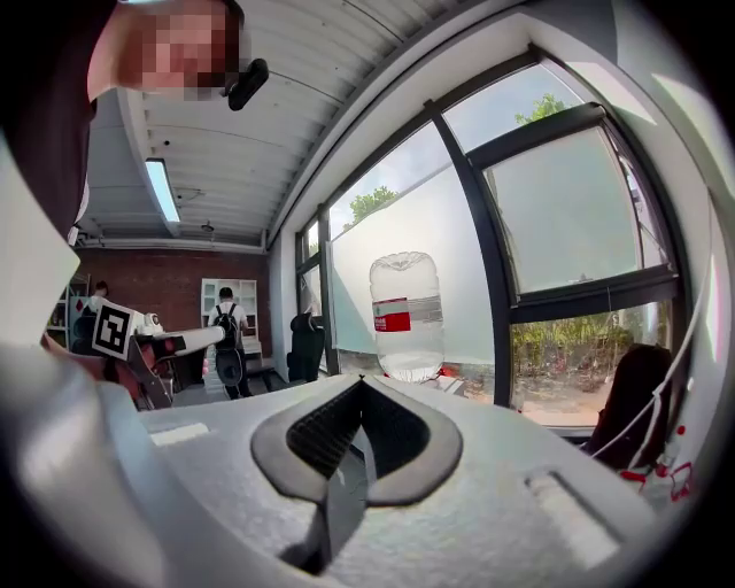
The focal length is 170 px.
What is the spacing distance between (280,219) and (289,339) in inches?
77.50

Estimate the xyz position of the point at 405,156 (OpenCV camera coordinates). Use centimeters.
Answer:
(32.6, -107.3, 116.2)

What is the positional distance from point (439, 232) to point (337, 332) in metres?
1.51

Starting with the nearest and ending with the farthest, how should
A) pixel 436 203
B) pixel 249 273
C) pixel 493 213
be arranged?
pixel 493 213 → pixel 436 203 → pixel 249 273

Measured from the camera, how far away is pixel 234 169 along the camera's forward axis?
1.55 metres

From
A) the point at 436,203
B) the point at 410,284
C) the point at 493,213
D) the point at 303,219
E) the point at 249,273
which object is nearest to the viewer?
the point at 410,284

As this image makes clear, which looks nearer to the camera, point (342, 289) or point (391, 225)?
point (391, 225)

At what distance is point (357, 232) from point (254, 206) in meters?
2.03

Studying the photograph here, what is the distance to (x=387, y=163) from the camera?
131.9 cm

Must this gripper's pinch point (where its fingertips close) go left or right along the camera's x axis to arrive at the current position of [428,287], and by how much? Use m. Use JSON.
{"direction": "right", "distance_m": 0.206}

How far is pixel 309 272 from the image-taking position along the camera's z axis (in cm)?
258.8

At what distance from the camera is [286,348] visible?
2.60 m

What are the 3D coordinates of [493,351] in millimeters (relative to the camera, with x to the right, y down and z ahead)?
(673, 322, 762)

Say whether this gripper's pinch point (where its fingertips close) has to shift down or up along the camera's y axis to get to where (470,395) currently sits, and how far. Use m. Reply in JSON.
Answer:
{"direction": "down", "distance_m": 0.596}

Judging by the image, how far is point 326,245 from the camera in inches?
82.28

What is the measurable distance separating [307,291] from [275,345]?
4.800 feet

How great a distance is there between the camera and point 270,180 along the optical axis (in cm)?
191.6

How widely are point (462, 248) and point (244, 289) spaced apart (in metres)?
3.60

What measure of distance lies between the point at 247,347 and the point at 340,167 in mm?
3134

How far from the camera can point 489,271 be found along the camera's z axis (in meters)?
0.70

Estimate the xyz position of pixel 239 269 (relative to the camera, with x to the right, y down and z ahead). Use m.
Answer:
(-2.591, -0.444, 3.100)

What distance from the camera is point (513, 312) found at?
63.6cm

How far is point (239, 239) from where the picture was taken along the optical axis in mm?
3189

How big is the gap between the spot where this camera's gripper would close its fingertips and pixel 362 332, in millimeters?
1531

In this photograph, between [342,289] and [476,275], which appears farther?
[342,289]

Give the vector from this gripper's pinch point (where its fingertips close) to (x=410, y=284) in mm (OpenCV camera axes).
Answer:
(143, -73, 402)

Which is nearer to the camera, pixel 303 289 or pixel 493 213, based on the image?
pixel 493 213
